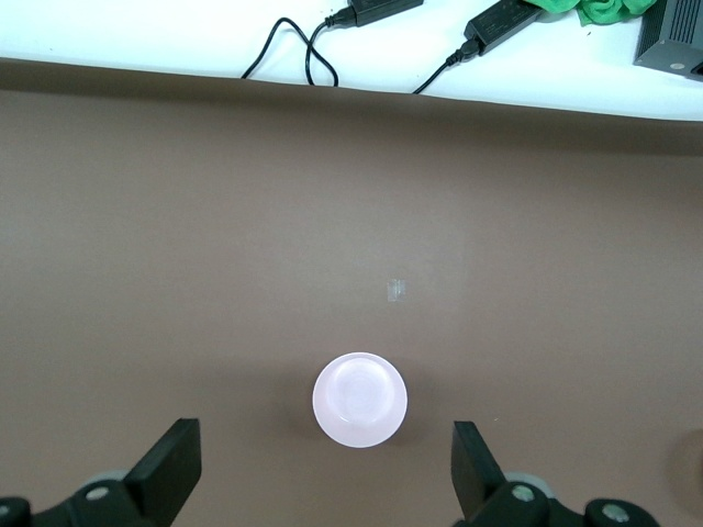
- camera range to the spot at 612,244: 591 mm
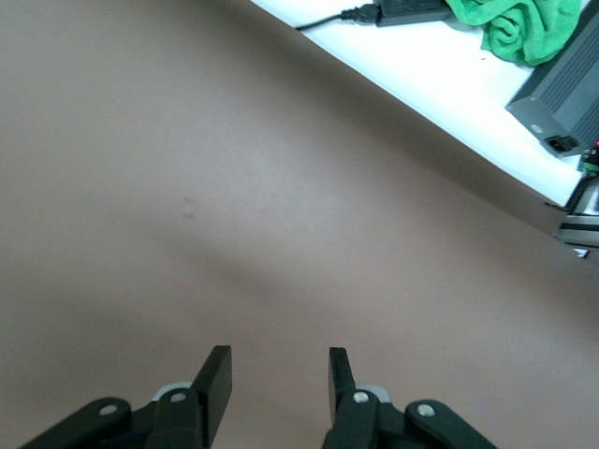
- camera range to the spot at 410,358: 539 mm
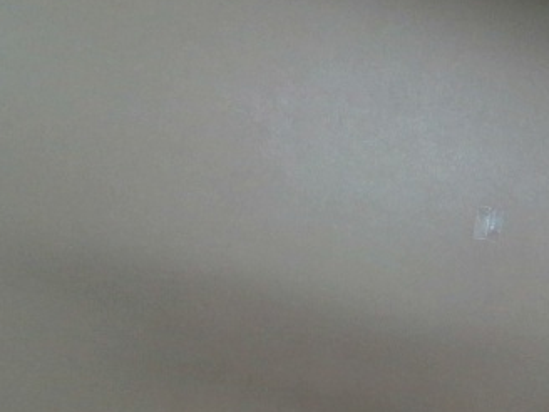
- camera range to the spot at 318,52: 589 mm
